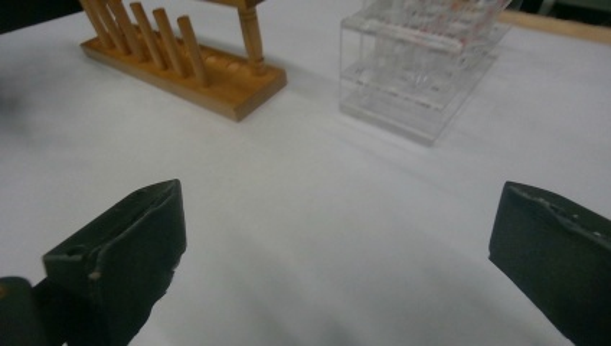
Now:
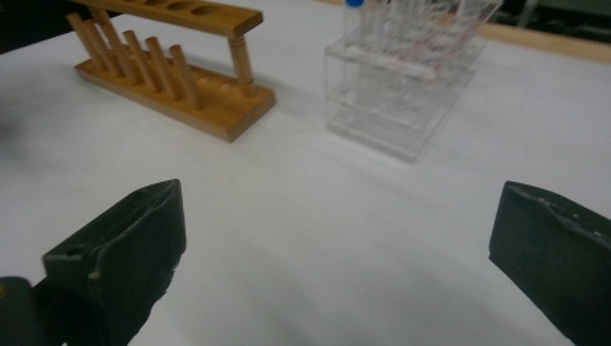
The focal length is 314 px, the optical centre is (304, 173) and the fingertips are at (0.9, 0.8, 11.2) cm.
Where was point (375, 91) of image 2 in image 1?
[393, 70]
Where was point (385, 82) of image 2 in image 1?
[403, 62]
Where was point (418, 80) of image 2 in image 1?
[442, 52]
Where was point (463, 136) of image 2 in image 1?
[484, 121]
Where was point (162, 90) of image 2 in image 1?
[169, 67]
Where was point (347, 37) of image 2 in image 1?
[366, 10]
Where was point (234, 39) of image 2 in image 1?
[245, 11]
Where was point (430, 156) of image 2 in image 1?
[449, 140]
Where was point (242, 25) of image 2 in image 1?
out of view
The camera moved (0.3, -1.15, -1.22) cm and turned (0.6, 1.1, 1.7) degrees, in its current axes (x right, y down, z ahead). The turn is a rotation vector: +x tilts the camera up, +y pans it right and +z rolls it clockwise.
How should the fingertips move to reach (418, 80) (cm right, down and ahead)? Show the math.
In image 1: (442, 52)
Lens distortion: small
With the camera's turn undone = (442, 52) rotated by (-0.6, -1.1, -1.7) degrees = (431, 53)
Disparity in y = 53 - 80 = -27 px
Pixels from centre = 53 - 173 = -120 px
Depth = (focal length * move down - pixels from centre * move ahead) / disparity = (314 * (-1.15) - (-120) * (-1.22)) / (-27) = (-361.1 - 146.4) / (-27) = -507.5 / (-27) = 18.8 cm
Right of the camera = (x - centre x) * depth / focal length = (418 - 304) * 18.8 / 314 = 6.8 cm
Down from the camera = (y - centre y) * depth / focal length = (80 - 173) * 18.8 / 314 = -5.6 cm
Offset = (right, down, depth) - fingertips = (6.8, -5.6, 18.8) - (0.9, 0.8, 11.2) = (5.9, -6.4, 7.6) cm
Is that point where the fingertips would close? no
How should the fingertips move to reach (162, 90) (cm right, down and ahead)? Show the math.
In image 1: (169, 67)
Lens distortion: small
With the camera's turn undone = (169, 67) rotated by (-0.6, -1.1, -1.7) degrees = (159, 74)
Disparity in y = 74 - 90 = -16 px
Pixels from centre = 74 - 173 = -99 px
Depth = (focal length * move down - pixels from centre * move ahead) / disparity = (314 * (-1.15) - (-99) * (-1.22)) / (-16) = (-361.1 - 120.78) / (-16) = -481.88 / (-16) = 30.1 cm
Right of the camera: about -13.7 cm
Down from the camera: about -8.1 cm
Offset = (right, down, depth) - fingertips = (-13.7, -8.1, 30.1) - (0.9, 0.8, 11.2) = (-14.6, -8.9, 18.9) cm
Is that point where the fingertips would close? no
